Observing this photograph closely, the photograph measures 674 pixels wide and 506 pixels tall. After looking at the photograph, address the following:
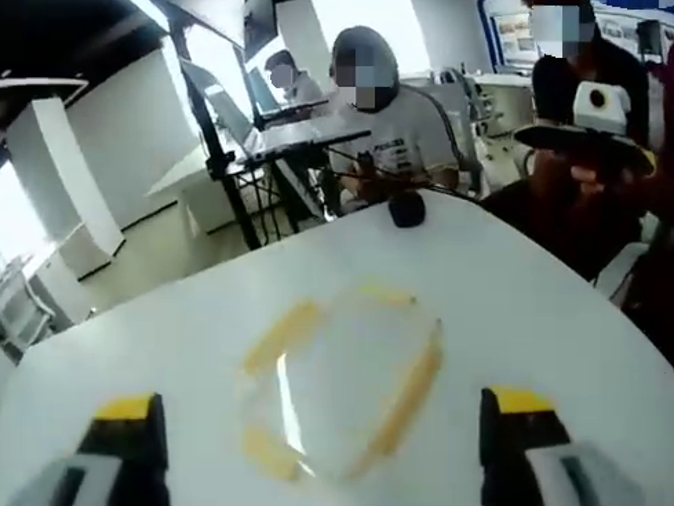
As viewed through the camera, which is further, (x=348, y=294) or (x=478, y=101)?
(x=478, y=101)

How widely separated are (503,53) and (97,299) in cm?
690.9

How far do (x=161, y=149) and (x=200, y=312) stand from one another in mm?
4363

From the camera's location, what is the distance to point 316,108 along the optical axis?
1.28 m

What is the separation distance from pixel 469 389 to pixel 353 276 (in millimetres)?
215

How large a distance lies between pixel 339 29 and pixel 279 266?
4642mm

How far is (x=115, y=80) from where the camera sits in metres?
2.83

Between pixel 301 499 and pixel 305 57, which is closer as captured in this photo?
pixel 301 499

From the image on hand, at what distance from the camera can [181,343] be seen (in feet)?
1.16

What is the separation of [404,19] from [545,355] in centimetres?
529.2

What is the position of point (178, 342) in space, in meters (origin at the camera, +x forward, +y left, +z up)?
(0.357, 0.226, -0.128)

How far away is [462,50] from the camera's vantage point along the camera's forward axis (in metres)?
3.90

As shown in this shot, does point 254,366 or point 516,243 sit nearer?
point 254,366

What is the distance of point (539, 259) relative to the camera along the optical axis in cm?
31.6

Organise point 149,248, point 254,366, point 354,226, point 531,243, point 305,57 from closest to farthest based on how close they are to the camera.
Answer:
point 254,366 → point 531,243 → point 354,226 → point 149,248 → point 305,57

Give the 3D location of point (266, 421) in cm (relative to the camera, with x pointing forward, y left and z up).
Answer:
(23.8, 6.5, -16.1)

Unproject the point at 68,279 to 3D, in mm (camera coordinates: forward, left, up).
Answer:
(1835, 2509, -228)

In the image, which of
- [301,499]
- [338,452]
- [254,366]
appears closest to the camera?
[301,499]

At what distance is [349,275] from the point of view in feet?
1.30

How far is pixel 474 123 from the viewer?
8.038ft

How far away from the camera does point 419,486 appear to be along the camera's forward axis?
160mm

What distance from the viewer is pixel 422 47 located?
3.88 metres

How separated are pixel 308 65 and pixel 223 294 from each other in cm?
440.8
